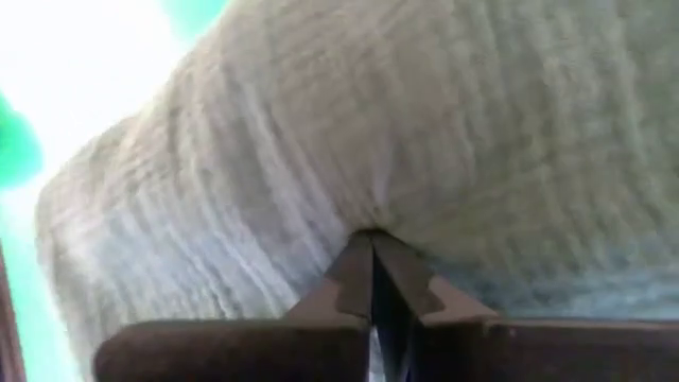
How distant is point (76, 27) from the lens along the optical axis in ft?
0.744

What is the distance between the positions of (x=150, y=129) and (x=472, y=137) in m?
0.111

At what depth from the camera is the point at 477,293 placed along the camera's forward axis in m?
0.092

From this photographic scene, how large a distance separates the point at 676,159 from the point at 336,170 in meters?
0.078

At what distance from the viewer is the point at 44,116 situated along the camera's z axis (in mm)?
233

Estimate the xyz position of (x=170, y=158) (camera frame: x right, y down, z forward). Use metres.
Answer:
(-0.059, -0.012, 0.120)

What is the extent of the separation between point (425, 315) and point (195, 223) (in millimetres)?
88

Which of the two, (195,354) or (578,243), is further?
(578,243)

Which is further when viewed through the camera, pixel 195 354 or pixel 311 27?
pixel 311 27

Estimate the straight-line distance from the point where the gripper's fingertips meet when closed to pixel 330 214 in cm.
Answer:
1.8

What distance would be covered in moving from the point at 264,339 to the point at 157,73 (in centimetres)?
20.8

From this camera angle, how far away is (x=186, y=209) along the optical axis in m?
0.117

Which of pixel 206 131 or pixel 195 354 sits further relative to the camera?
pixel 206 131

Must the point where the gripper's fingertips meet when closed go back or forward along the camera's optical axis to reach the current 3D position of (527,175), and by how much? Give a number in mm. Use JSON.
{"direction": "back", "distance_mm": 25}

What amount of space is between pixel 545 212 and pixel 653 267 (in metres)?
0.026

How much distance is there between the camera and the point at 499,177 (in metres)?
0.087

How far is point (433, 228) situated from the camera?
9.4 centimetres

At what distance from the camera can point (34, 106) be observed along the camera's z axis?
237mm

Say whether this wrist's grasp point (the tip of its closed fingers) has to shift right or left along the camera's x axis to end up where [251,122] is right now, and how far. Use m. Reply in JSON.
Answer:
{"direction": "left", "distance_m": 0.037}

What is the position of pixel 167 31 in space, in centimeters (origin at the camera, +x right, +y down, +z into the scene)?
(-9.8, -9.2, 19.7)

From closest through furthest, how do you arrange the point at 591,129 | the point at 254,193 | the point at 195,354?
the point at 195,354
the point at 591,129
the point at 254,193

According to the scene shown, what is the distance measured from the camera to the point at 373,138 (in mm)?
94

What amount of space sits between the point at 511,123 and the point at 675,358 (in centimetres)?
6.1

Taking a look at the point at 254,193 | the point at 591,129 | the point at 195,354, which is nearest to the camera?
the point at 195,354

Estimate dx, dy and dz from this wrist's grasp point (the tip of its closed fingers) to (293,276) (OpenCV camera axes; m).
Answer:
(-0.025, 0.009, 0.003)

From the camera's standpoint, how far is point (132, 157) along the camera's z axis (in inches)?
5.04

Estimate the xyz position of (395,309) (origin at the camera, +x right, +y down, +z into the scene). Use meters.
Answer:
(0.012, 0.024, 0.070)
